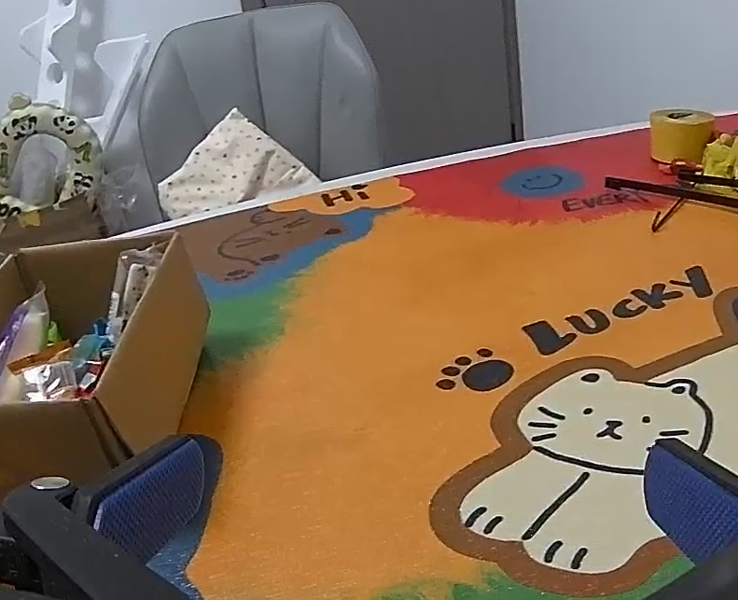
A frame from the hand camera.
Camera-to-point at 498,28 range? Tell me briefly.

The camera is 2200 mm from the point at 498,28.

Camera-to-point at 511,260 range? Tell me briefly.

The camera is 607 mm from the point at 511,260.

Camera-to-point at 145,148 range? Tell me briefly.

The camera is 1253 mm from the point at 145,148.

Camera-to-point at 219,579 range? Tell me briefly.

The camera is 354 mm from the point at 219,579.

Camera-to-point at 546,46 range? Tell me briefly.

The camera is 1999 mm from the point at 546,46.

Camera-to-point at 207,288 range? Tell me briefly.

The camera is 642 mm from the point at 207,288.

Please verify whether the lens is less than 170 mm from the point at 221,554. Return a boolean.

False

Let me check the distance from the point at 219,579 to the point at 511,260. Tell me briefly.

About 377 mm apart.

